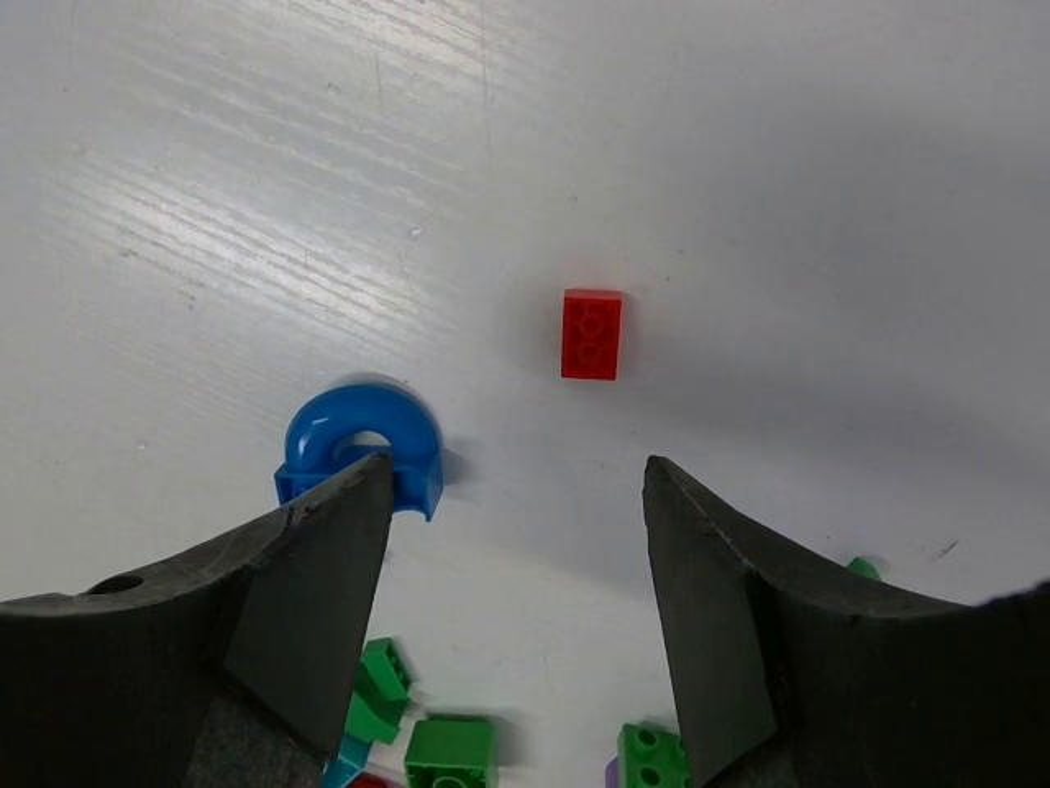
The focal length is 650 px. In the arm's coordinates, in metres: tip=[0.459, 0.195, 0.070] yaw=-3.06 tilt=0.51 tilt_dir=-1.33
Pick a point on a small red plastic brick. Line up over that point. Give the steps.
Small red plastic brick: at (593, 316)
Spot straight below the gripper: (537, 387)
Gap right in the picture ≈ 0.016 m
Gap up in the picture ≈ 0.026 m
Picture right, in the arm's axes = (cos(yaw), sin(yaw)) = (cos(-3.06), sin(-3.06)) = (-0.997, -0.082)
Picture up, in the arm's axes = (-sin(yaw), cos(yaw)) = (0.082, -0.997)
Move = gap right × picture right + gap up × picture up = 0.016 × (-0.997, -0.082) + 0.026 × (0.082, -0.997) = (-0.014, -0.027) m
Goal = tip + move = (0.459, 0.195) + (-0.014, -0.027) = (0.445, 0.168) m
Length of the move = √((-0.014)² + (-0.027)²) = 0.030 m
Already lined up (within 0.02 m)? 0.030 ≥ 0.02, so no
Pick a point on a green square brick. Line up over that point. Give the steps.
Green square brick: at (450, 754)
Spot straight below the gripper: (537, 387)
Gap right in the picture ≈ -0.032 m
Gap up in the picture ≈ -0.143 m
Picture right, in the arm's axes = (cos(yaw), sin(yaw)) = (cos(-3.06), sin(-3.06)) = (-0.997, -0.082)
Picture up, in the arm's axes = (-sin(yaw), cos(yaw)) = (0.082, -0.997)
Move = gap right × picture right + gap up × picture up = -0.032 × (-0.997, -0.082) + (-0.143) × (0.082, -0.997) = (0.020, 0.145) m
Goal = tip + move = (0.459, 0.195) + (0.020, 0.145) = (0.479, 0.340) m
Length of the move = √(0.020² + 0.145²) = 0.146 m
Already lined up (within 0.02 m)? 0.146 ≥ 0.02, so no
